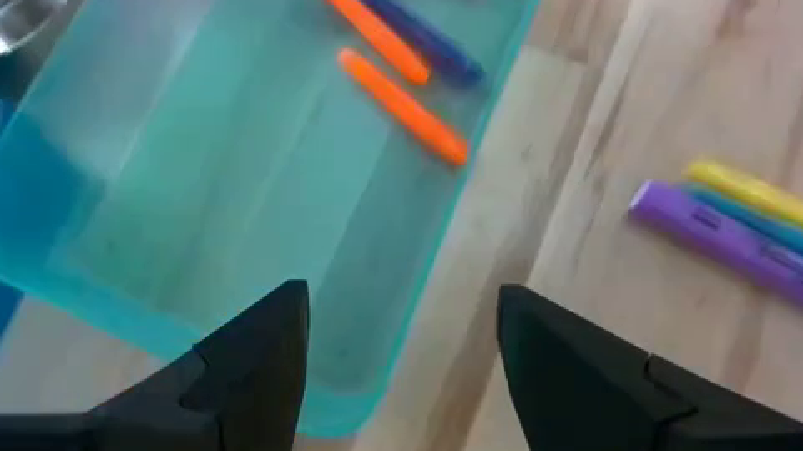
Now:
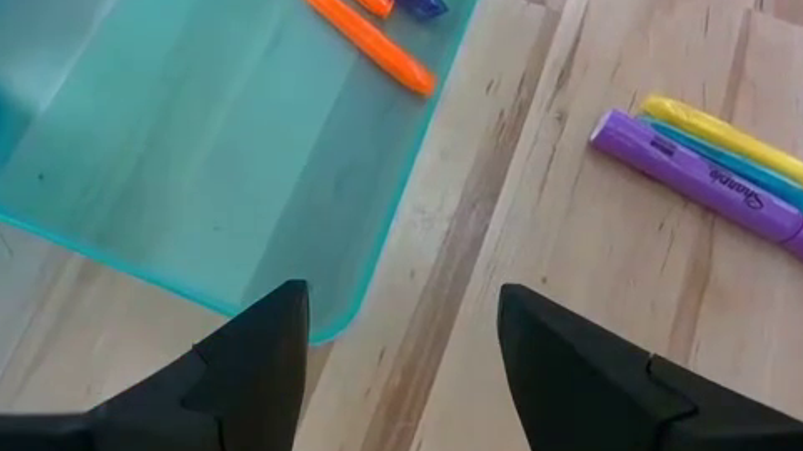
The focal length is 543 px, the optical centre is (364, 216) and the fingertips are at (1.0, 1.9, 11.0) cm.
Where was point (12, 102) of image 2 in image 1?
[86, 174]
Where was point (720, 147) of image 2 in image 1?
[773, 217]
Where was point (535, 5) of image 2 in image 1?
[575, 63]
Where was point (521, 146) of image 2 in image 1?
[557, 216]
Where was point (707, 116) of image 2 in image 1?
[759, 181]
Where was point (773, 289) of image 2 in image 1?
out of view
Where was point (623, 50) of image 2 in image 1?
[670, 110]
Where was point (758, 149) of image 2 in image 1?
out of view
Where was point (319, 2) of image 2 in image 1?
[358, 74]
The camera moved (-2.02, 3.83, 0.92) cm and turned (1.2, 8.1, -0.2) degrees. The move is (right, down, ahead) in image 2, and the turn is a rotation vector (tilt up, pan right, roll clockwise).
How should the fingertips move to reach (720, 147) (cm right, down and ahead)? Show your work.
Match in image 1: (773, 217)
Lens distortion: small
Corrected for the turn = (773, 217) rotated by (-1.2, -8.1, 0.2) degrees = (664, 229)
Parallax in y = 229 - 147 = 82 px
Pixels from centre = 229 - 216 = 13 px
Depth = (focal length * move down - pixels from centre * move ahead) / parallax = (543 * 3.83 - 13 * 0.92) / 82 = (2079.69 - 11.96) / 82 = 2067.73 / 82 = 25.2 cm
Right of the camera: about 16.7 cm
Down from the camera: about -3.2 cm
From the fingertips = (right, down, depth) - fingertips = (16.7, -3.2, 25.2) - (1.0, 1.9, 11.0) = (15.7, -5.1, 14.2) cm
Would closing now pinch that exact spot? no
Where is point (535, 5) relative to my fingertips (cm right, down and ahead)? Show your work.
Match in image 1: (575, 63)
Lens distortion: small
Corrected for the turn = (575, 63) rotated by (-1.2, -8.1, 0.2) degrees = (490, 82)
Parallax in y = 82 - 5 = 77 px
Pixels from centre = 82 - 216 = -134 px
Depth = (focal length * move down - pixels from centre * move ahead) / parallax = (543 * 3.83 - (-134) * 0.92) / 77 = (2079.69 - (-123.28)) / 77 = 2202.97 / 77 = 28.6 cm
Right of the camera = (x - centre x) * depth / focal length = (535 - 364) * 28.6 / 543 = 9.0 cm
Down from the camera = (y - centre y) * depth / focal length = (5 - 216) * 28.6 / 543 = -11.1 cm
From the fingertips = (right, down, depth) - fingertips = (9.0, -11.1, 28.6) - (1.0, 1.9, 11.0) = (8.0, -13.0, 17.6) cm
Would closing now pinch that exact spot? no
